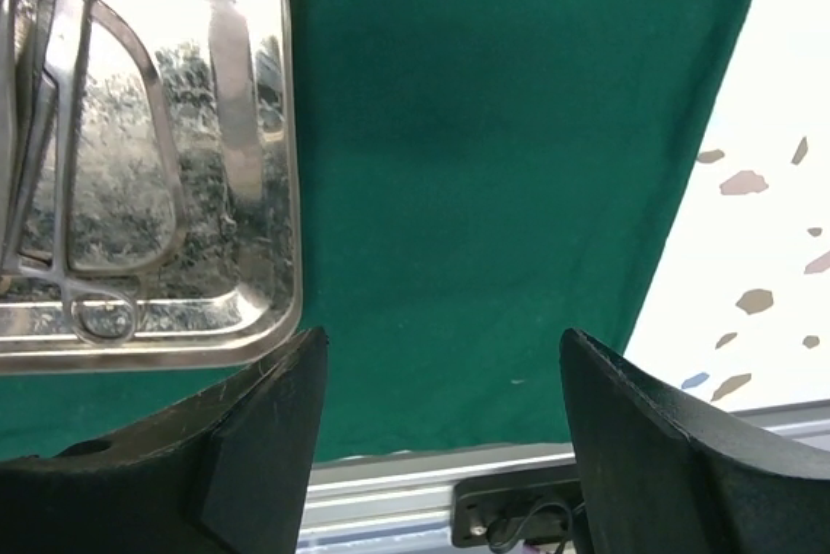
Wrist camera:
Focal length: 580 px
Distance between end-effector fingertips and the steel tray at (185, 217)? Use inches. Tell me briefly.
That's about 3.7 in.

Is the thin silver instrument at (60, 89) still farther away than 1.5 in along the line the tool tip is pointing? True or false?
true

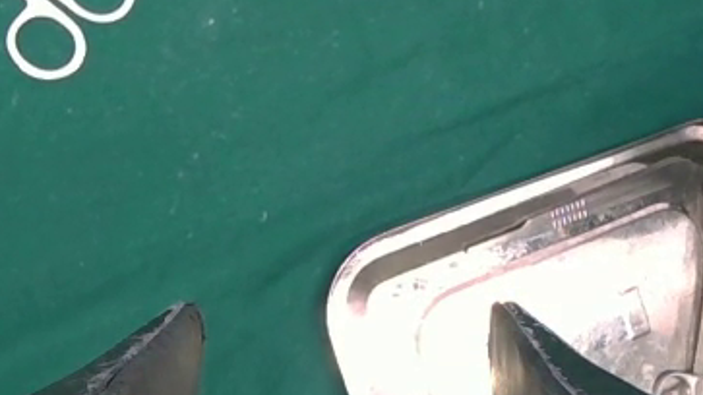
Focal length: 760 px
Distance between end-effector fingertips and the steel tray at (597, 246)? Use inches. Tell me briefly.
That's about 9.8 in.

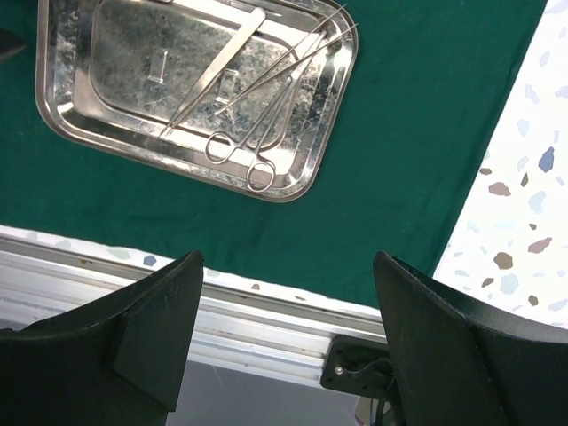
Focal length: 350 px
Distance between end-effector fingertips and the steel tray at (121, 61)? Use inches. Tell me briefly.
That's about 9.7 in.

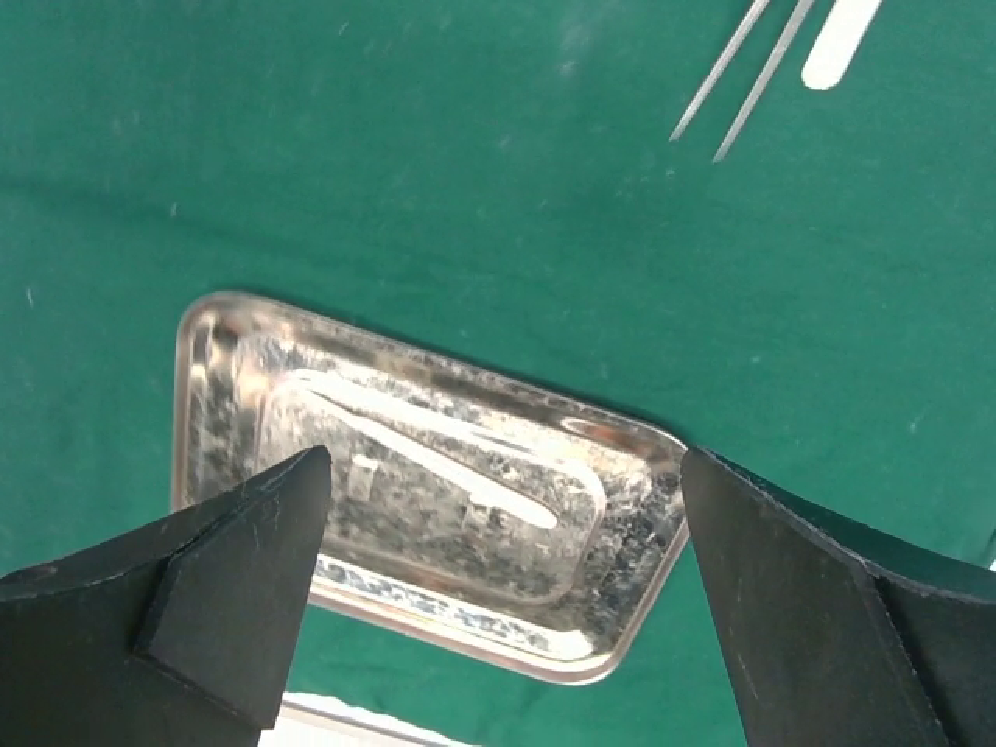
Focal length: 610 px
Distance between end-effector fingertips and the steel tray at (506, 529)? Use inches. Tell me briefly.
That's about 6.3 in.

